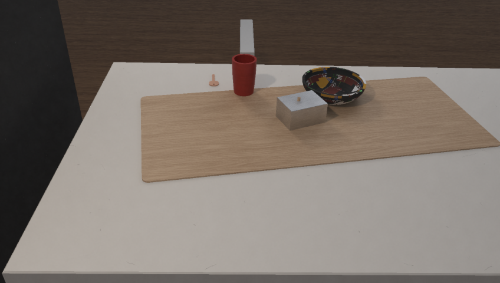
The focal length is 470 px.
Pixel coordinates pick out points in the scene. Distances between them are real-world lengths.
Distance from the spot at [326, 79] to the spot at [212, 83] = 244 millimeters
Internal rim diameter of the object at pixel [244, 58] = 41 millimeters
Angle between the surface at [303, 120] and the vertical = 0 deg
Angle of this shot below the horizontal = 34 deg
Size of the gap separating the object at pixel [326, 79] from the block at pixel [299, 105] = 10 millimeters
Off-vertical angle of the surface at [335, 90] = 90 deg
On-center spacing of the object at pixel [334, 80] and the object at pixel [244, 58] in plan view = 183 millimeters
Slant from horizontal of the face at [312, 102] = 0 deg
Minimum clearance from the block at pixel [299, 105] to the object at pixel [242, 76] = 89 millimeters
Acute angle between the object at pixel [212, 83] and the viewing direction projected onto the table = 6 deg
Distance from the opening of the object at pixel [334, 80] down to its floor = 32 millimeters
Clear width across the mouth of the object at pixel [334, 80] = 119 millimeters
